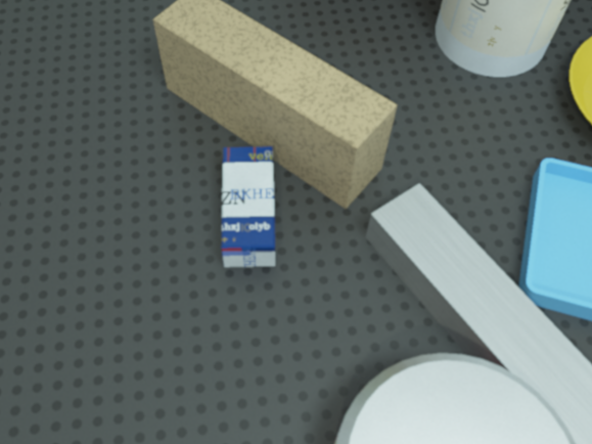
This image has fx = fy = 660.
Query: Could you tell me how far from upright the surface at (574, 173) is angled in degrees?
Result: ~2°
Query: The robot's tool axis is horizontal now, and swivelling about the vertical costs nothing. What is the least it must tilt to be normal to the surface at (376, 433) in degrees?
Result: ~90°
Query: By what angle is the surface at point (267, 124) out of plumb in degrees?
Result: ~0°
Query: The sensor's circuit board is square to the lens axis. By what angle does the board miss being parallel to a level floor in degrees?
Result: ~29°
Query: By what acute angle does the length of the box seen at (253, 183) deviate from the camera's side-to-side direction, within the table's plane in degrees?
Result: ~88°
